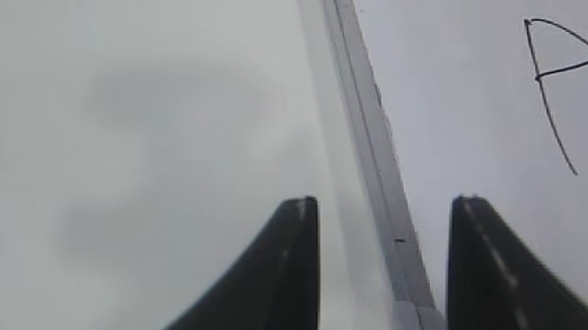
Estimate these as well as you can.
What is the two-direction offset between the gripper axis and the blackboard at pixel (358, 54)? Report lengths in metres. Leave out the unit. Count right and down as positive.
(-0.012, 0.068)
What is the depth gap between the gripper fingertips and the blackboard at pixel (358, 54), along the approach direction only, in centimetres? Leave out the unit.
29.7
